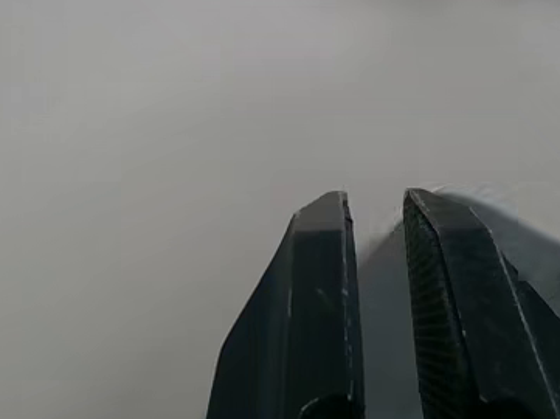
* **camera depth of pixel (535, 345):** 6.3cm
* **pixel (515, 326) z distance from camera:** 6.4cm
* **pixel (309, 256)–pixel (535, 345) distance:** 2.8cm
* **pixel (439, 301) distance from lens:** 7.0cm
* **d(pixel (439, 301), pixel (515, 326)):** 0.9cm
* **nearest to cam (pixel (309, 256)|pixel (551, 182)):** Pixel (309, 256)
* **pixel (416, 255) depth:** 8.6cm
